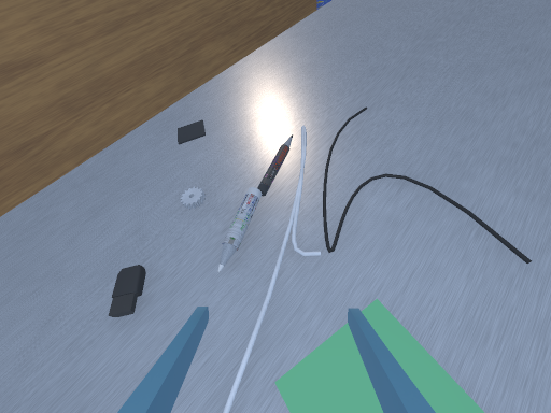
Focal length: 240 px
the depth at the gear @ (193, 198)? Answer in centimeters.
30.6
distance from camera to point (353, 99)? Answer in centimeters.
38.3
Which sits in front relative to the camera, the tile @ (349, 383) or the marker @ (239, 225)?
tile
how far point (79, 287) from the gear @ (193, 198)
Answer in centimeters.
15.7
